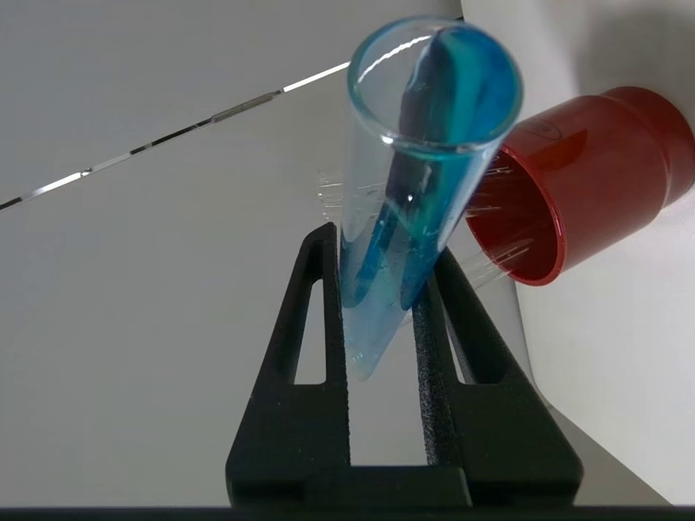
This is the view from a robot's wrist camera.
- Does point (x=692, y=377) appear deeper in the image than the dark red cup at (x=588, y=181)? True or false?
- True.
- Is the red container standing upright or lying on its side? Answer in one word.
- Sideways
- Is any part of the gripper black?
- Yes, the gripper's fingers are black.
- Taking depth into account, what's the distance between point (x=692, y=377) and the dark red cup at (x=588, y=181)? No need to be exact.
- About 19 cm apart.
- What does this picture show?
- A black gripper holds a clear, pointed tube with blue colouring inside, near a red container with thin clear sticks at its mouth, on a pale surface.
